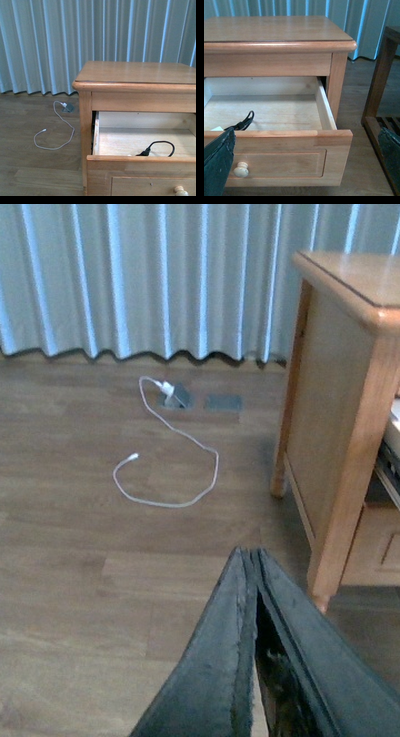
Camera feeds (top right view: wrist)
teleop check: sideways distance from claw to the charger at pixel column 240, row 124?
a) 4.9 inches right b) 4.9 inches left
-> b)
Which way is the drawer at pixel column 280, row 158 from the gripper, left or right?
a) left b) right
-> a)
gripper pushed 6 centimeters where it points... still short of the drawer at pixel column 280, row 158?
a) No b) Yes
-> b)
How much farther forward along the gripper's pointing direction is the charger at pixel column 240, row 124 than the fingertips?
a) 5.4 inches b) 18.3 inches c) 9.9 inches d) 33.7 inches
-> c)
